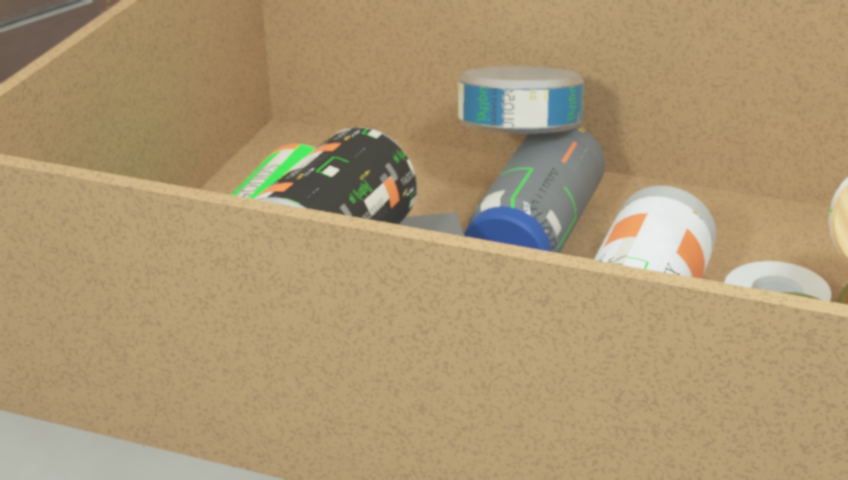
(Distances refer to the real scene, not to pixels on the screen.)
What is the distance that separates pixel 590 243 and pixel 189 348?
330 mm

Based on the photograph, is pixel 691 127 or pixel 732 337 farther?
pixel 691 127

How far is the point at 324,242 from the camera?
0.71 metres

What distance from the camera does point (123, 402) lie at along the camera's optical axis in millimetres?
818

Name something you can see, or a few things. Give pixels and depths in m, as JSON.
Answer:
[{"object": "jar", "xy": [540, 191], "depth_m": 0.943}]

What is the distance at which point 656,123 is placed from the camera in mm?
1051

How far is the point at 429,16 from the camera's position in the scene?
3.527ft

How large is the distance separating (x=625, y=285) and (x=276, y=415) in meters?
0.22

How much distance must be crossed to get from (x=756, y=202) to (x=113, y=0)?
2542mm

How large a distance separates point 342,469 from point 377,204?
148 millimetres

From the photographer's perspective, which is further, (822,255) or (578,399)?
(822,255)

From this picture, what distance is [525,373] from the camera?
2.310 feet

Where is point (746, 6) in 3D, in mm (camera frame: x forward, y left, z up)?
(984, -217, 157)

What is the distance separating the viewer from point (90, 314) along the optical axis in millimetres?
793

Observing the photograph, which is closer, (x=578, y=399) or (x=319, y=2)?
(x=578, y=399)

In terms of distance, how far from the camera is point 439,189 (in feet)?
3.51

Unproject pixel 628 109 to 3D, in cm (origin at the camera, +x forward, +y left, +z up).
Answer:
(105.4, -14.7, 9.4)

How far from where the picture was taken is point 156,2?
0.97m
